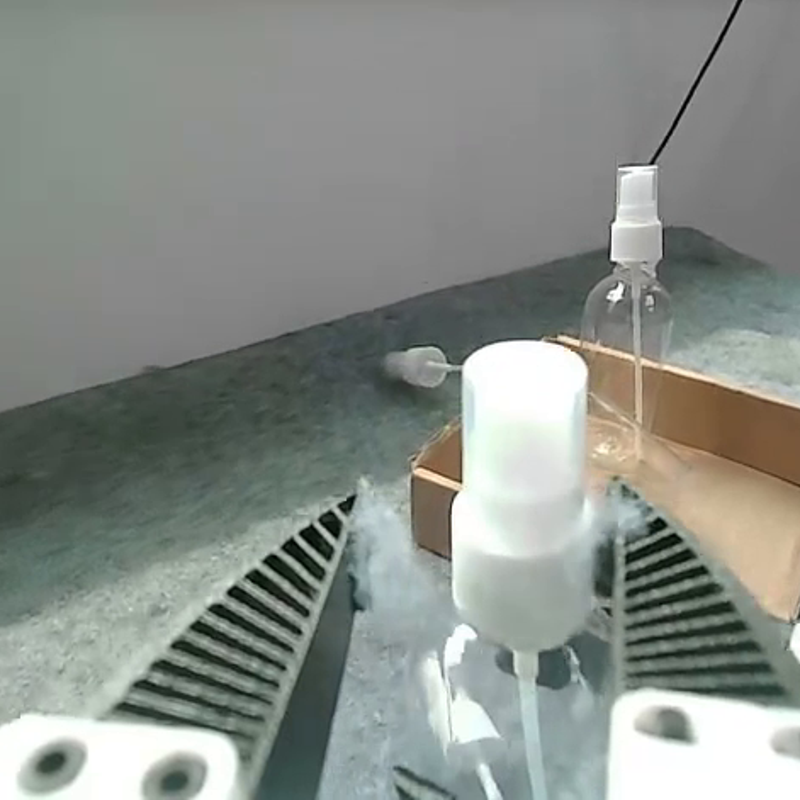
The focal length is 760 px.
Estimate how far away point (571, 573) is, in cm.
11.1
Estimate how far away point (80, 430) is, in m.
0.424
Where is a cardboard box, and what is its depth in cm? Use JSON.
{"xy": [758, 493], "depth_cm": 38.5}
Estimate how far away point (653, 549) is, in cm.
10.6
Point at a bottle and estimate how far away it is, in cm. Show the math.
Position in the image: (629, 306)
Opposite edges: (626, 167), (626, 471)
Size in the image = 471 - 167 = 304 px
True size ≈ 15.6 cm
Depth = focal length · true size / size in the image = 760 · 15.6 / 304 = 39.0 cm
